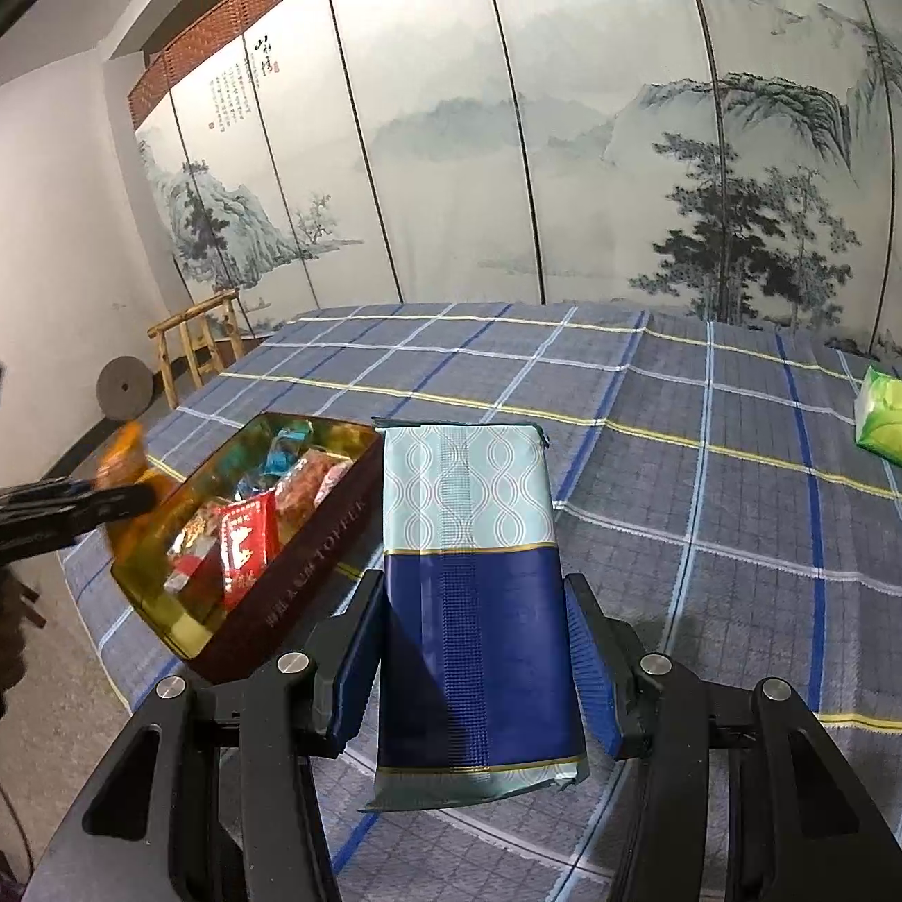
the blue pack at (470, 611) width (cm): 5
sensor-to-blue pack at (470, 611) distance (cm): 11
